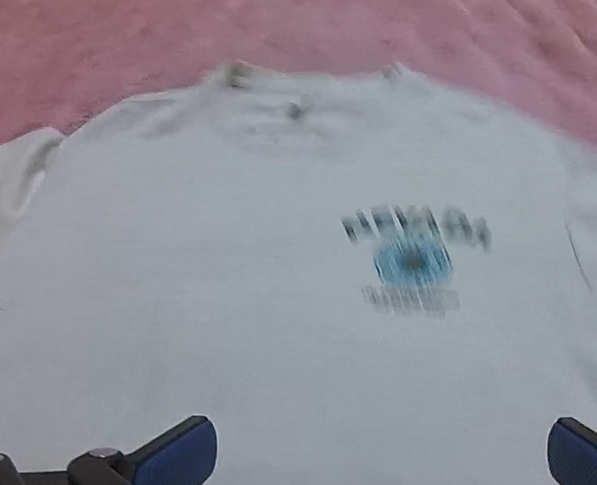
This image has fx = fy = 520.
The spot at pixel column 405, row 428 has a depth from the camera of 23.8 centimeters.
The distance from the camera to the spot at pixel column 467, row 218 is 33.8 centimeters.
The photo places the spot at pixel column 10, row 406 at a depth of 28.1 centimeters.
The photo places the spot at pixel column 518, row 109 at a depth of 42.8 centimeters.
Measured from the camera, the spot at pixel column 524, row 280 is 29.4 centimeters away.
